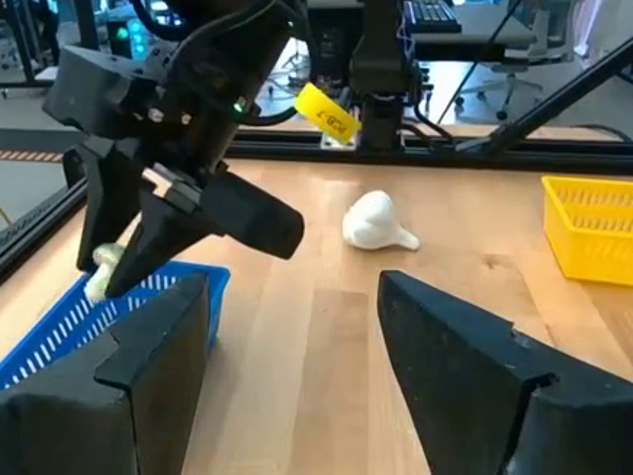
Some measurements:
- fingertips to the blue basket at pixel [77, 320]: 28.9 centimeters
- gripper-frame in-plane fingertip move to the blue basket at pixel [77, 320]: 14.3 centimeters to the left; 13.8 centimeters down
